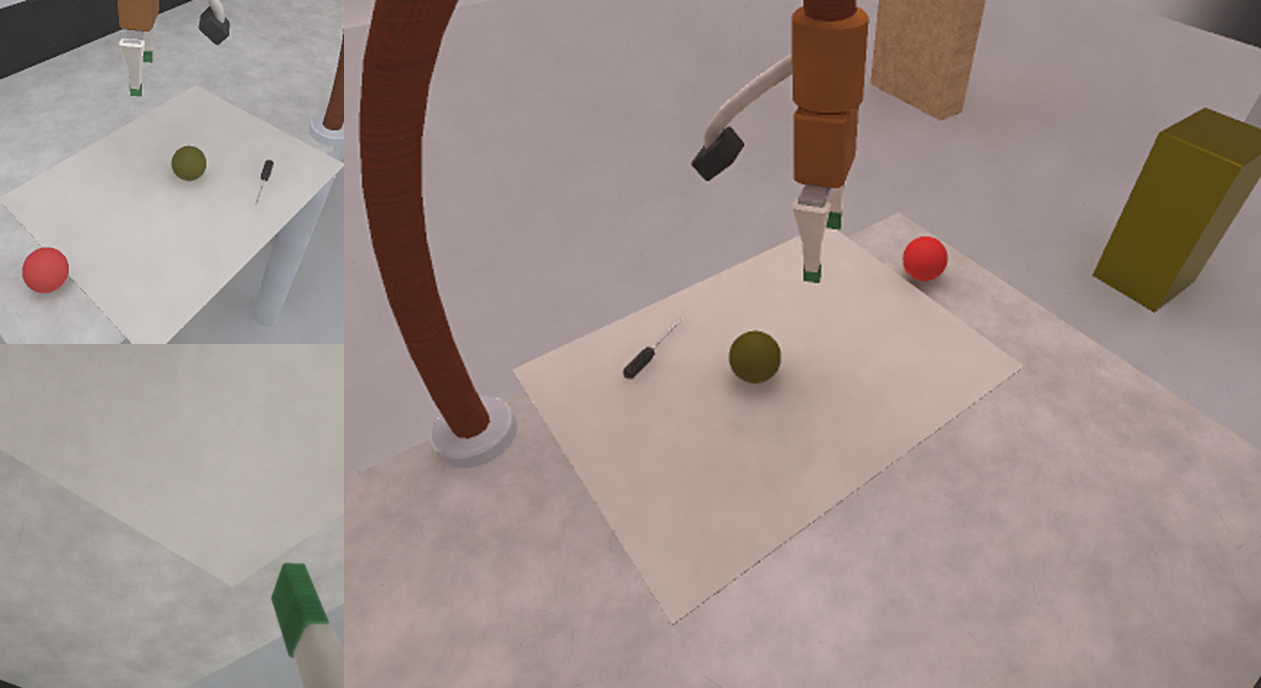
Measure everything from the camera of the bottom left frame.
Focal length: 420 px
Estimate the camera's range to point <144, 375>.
Roughly 30.5 centimetres

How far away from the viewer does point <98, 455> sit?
Roughly 34.9 centimetres

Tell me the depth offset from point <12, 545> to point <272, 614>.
Roughly 8.7 centimetres

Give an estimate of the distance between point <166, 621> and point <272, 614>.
Roughly 12.7 centimetres

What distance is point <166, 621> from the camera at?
Roughly 51.2 centimetres

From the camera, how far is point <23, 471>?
Roughly 36.0 centimetres

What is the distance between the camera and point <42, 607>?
Roughly 49.0 centimetres

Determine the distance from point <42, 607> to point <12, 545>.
Roughly 10.7 centimetres

